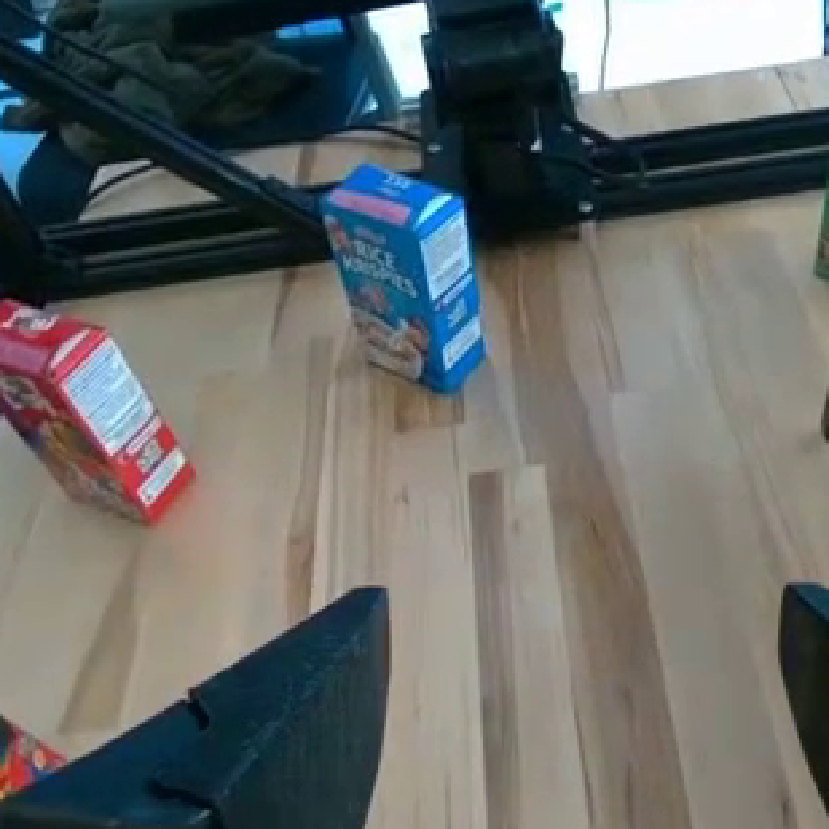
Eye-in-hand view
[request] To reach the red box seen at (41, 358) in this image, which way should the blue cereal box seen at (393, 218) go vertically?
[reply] down
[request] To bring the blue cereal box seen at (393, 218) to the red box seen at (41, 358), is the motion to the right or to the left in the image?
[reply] left
